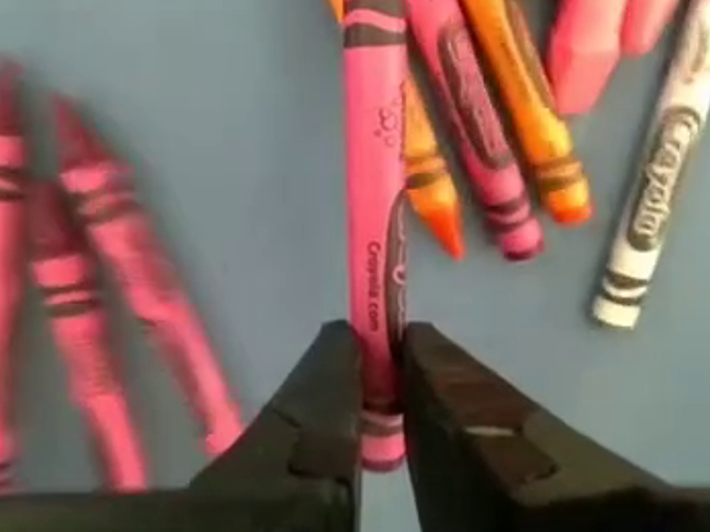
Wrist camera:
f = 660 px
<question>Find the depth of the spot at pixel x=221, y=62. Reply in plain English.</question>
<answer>The estimated depth of the spot at pixel x=221, y=62 from the camera is 116 millimetres.</answer>
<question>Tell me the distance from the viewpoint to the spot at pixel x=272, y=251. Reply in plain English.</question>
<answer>The depth of the spot at pixel x=272, y=251 is 132 millimetres.</answer>
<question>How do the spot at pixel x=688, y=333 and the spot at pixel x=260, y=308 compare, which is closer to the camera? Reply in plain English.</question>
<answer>From the camera's viewpoint, the closer of the spot at pixel x=688, y=333 and the spot at pixel x=260, y=308 is the spot at pixel x=260, y=308.</answer>
